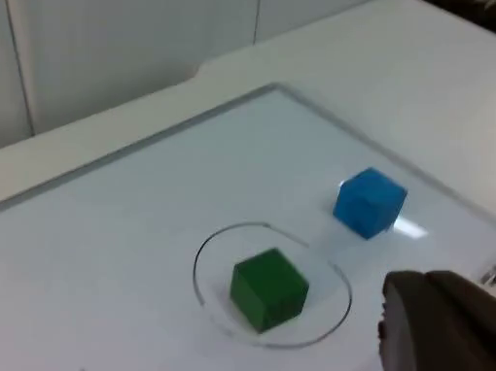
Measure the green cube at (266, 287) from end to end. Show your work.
Physical size ≈ 6.8 cm
Opposite edges: (245, 260), (290, 317)
Size in the image = √((290 − 245)² + (317 − 260)²) = 73 px
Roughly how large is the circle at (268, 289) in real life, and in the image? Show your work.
Physical size ≈ 15.4 cm
Opposite edges: (201, 245), (332, 332)
Size in the image = √((332 − 201)² + (332 − 245)²) = 157 px
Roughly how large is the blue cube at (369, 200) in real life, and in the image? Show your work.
Physical size ≈ 6.7 cm
Opposite edges: (351, 228), (386, 176)
Size in the image = √((386 − 351)² + (228 − 176)²) = 63 px
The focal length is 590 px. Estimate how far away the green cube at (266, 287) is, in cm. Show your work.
Distance = focal length × physical size / size in the image = 590 × 6.8 / 73 = 55.0 cm
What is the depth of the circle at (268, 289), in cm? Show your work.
Distance = focal length × physical size / size in the image = 590 × 15.4 / 157 = 57.9 cm
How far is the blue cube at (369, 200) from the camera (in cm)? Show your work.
Distance = focal length × physical size / size in the image = 590 × 6.7 / 63 = 62.7 cm
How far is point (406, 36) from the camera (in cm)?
102.8
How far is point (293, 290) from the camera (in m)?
0.53
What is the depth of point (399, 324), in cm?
10.7
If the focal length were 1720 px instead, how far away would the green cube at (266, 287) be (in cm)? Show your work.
Distance = focal length × physical size / size in the image = 1720 × 6.8 / 73 = 160.2 cm
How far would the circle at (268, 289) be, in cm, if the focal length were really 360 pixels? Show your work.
Distance = focal length × physical size / size in the image = 360 × 15.4 / 157 = 35.3 cm
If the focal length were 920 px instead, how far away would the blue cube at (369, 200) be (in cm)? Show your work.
Distance = focal length × physical size / size in the image = 920 × 6.7 / 63 = 97.8 cm
